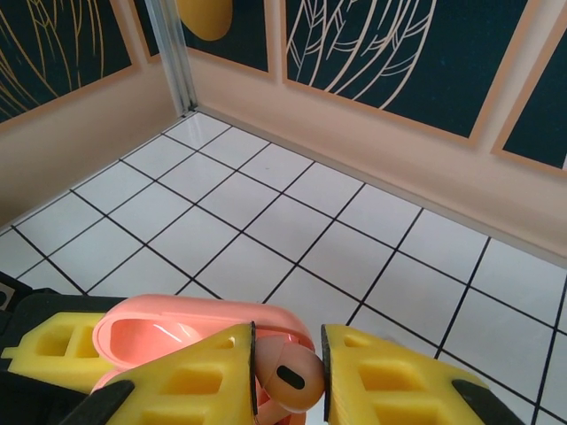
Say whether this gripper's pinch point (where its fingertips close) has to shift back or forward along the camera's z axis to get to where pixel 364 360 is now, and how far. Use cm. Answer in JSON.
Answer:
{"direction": "back", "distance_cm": 2.4}

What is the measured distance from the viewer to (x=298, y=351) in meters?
0.087

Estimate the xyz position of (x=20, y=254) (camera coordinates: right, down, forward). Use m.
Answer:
(-0.383, 0.056, 0.505)

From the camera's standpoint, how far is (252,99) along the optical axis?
68.8 cm

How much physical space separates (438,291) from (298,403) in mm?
412

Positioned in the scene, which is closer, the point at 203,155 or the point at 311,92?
the point at 311,92

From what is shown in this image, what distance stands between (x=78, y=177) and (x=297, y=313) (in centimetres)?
46.6

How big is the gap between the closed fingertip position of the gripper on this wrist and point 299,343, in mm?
2

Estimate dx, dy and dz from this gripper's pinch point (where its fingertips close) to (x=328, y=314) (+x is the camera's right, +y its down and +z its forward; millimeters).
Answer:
(53, 86, 334)

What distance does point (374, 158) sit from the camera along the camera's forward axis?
0.592 metres

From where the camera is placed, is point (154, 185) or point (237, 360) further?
point (154, 185)

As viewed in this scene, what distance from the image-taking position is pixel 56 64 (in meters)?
0.569

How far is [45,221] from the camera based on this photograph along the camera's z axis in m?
0.547

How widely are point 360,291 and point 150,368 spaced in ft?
1.329

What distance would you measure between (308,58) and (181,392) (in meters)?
0.562

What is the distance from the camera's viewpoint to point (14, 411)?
0.107 metres

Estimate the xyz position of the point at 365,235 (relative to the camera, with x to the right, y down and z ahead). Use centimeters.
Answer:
(11.9, 2.7, 50.9)

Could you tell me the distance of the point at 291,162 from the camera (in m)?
0.625

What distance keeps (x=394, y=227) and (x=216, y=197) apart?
11.14 inches

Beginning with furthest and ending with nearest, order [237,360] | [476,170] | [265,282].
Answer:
[476,170]
[265,282]
[237,360]

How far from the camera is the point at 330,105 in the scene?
582 millimetres

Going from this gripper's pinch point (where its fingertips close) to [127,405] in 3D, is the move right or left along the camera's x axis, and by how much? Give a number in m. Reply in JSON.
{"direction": "left", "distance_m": 0.027}

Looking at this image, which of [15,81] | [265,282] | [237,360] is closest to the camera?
[237,360]

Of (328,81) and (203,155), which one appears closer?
(328,81)

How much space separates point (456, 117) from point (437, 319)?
26.5 cm

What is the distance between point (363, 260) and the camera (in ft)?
1.571

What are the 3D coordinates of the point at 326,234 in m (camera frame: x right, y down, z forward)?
(0.063, 0.026, 0.512)
